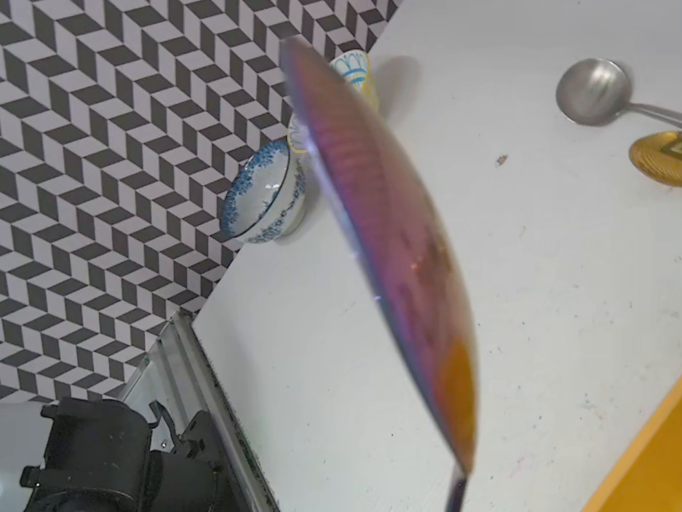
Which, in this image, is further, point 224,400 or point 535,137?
point 224,400

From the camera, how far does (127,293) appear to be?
0.639 metres

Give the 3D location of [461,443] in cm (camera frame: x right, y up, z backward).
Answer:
(1.8, -2.6, -6.8)

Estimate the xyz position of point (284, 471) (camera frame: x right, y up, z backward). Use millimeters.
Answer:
(-42, -161, -387)

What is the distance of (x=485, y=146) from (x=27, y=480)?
39.1 cm

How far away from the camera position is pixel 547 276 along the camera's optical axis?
0.303 m

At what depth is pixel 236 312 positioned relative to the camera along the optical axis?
557mm

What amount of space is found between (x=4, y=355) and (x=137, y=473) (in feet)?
1.092

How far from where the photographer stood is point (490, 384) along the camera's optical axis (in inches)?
11.63

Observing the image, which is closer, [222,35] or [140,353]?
[222,35]

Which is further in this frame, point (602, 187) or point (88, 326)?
point (88, 326)

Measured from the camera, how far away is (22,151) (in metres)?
0.546

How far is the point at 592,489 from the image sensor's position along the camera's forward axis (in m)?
0.229

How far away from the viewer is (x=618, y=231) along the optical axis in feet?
0.932

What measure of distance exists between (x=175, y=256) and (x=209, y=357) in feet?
0.514

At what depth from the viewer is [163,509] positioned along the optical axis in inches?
14.86

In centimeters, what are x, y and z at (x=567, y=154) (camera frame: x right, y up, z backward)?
(16.3, 6.7, -33.8)

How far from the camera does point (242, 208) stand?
0.576 metres

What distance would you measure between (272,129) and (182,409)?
33.5 cm

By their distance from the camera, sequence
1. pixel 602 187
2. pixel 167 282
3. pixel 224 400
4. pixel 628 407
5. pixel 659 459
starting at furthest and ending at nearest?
pixel 167 282
pixel 224 400
pixel 602 187
pixel 628 407
pixel 659 459

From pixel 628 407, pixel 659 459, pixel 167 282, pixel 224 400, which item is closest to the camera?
pixel 659 459

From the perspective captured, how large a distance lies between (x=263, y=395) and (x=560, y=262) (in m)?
0.281

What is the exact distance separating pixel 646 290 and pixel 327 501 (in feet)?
0.818
